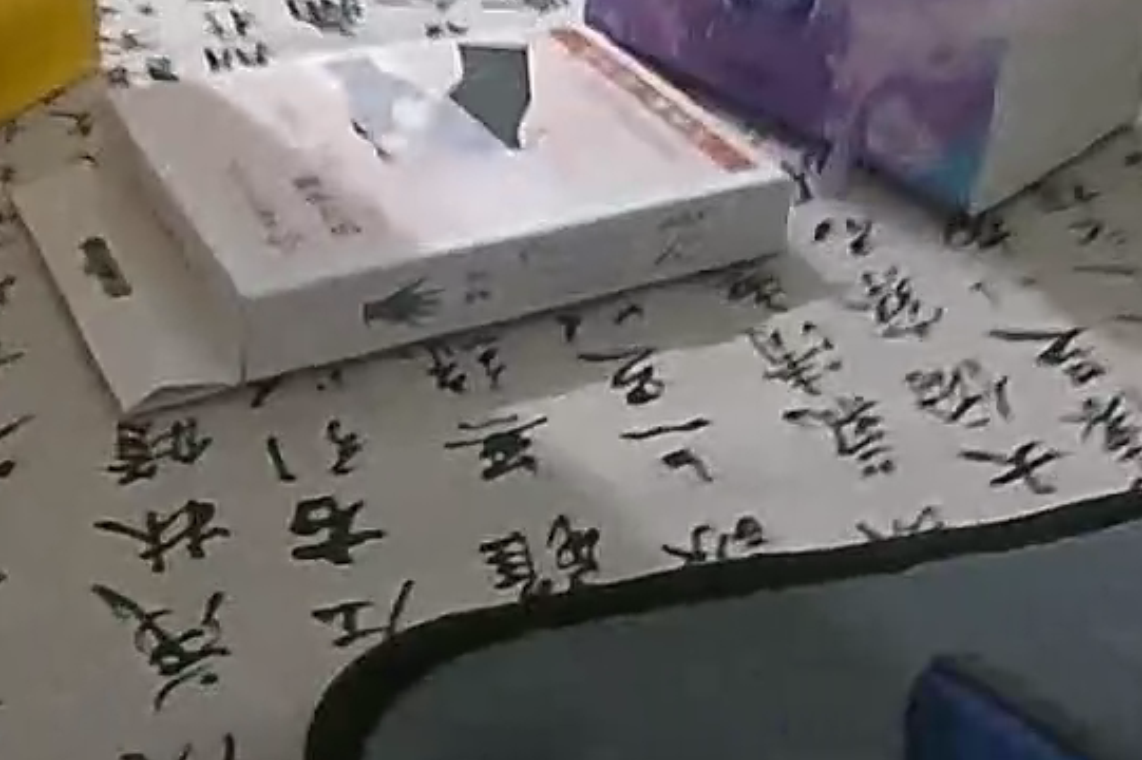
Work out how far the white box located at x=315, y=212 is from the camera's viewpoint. about 0.322 m
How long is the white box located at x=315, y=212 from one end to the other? about 0.153 m
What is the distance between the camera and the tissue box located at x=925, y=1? about 0.352 m
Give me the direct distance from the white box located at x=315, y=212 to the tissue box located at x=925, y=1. about 0.152 m
